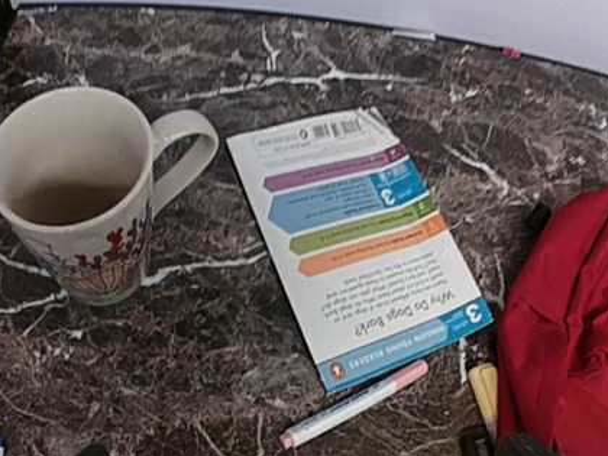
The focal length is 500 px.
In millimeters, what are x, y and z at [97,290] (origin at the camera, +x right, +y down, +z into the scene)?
(-133, 41, 302)

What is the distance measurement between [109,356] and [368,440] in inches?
7.55

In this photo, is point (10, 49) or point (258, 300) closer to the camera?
point (258, 300)

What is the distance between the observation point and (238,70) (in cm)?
47.1

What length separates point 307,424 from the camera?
32.1 centimetres

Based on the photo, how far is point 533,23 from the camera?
58.8 cm

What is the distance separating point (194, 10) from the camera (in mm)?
503

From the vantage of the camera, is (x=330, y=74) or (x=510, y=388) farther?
(x=330, y=74)

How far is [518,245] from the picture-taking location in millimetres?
444

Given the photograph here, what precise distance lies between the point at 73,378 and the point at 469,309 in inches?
12.02

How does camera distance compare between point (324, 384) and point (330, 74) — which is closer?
point (324, 384)

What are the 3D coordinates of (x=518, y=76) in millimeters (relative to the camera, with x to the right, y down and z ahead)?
(277, -193, 577)

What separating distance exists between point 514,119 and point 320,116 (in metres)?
0.238

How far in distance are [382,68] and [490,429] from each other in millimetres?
376

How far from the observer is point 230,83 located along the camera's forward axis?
0.462 meters

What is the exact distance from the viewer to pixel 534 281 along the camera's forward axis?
1.280 ft

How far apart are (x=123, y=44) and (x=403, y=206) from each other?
1.046ft

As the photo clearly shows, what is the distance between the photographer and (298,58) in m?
0.498

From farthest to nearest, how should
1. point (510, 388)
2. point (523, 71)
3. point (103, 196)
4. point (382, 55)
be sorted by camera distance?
point (523, 71) → point (382, 55) → point (510, 388) → point (103, 196)

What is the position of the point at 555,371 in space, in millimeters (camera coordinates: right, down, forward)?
(183, 106, 321)

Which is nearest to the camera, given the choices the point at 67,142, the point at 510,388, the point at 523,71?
the point at 67,142

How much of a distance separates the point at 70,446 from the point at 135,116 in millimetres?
219

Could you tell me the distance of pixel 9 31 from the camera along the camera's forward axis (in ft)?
1.441
